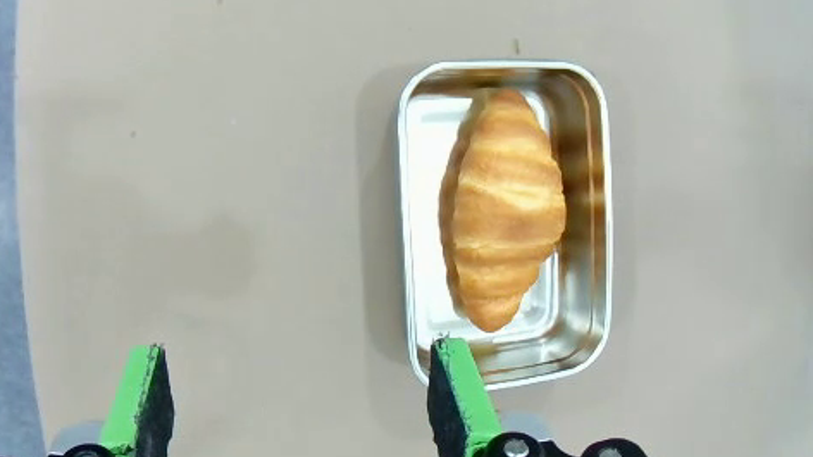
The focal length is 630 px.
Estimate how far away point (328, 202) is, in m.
0.378
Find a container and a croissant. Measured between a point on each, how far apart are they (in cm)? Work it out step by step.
Container: pixel (555, 335), depth ≈ 39.1 cm
Croissant: pixel (502, 202), depth ≈ 34.5 cm
Gap in the image plane ≈ 10.2 cm
Depth gap = 39.1 - 34.5 = 4.6 cm
Total distance = √(gap in the image plane² + depth gap²) = √(10.2² + 4.6²) = 11.2 cm
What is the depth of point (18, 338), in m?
1.183
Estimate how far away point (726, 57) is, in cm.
40.9
